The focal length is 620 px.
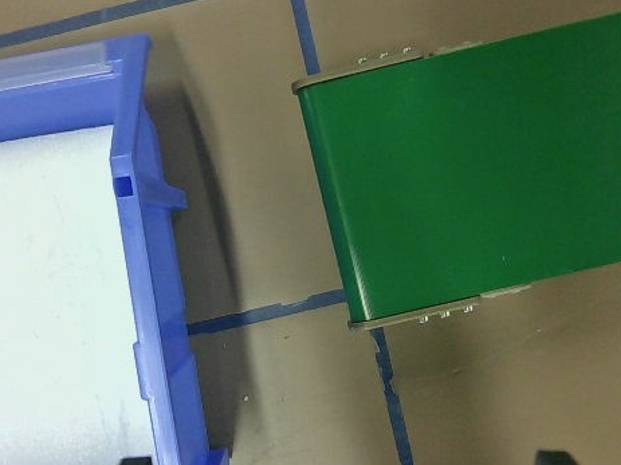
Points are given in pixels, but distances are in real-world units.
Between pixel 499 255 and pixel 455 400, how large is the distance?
12.8 cm

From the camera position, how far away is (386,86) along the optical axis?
1.253 feet

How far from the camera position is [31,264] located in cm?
41.8

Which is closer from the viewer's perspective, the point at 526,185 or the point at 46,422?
the point at 526,185

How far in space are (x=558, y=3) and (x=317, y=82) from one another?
205 millimetres

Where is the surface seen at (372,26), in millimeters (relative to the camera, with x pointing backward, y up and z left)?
(-454, 149, -44)

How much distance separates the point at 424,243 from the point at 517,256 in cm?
5.6

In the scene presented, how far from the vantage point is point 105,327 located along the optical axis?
1.372 ft

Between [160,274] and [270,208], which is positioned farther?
[270,208]

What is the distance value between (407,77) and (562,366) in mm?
238

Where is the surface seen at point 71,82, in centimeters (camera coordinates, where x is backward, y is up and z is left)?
(-38.4, 9.3, 14.8)

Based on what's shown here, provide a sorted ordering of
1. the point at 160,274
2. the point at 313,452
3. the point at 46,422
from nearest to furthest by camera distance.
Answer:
the point at 160,274, the point at 46,422, the point at 313,452

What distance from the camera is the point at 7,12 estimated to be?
0.449m

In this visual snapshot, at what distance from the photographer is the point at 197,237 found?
0.448 m

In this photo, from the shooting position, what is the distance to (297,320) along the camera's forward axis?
0.449 metres

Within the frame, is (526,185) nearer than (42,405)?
Yes

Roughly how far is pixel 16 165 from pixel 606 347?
1.426 ft

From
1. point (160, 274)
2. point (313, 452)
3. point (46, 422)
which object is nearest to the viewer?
point (160, 274)

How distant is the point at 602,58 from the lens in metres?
0.386

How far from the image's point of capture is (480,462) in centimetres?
45.0

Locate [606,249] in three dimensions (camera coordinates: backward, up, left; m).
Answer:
(-0.382, -0.011, -0.179)

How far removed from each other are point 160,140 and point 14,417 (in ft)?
0.711

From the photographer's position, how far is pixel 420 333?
0.450 m
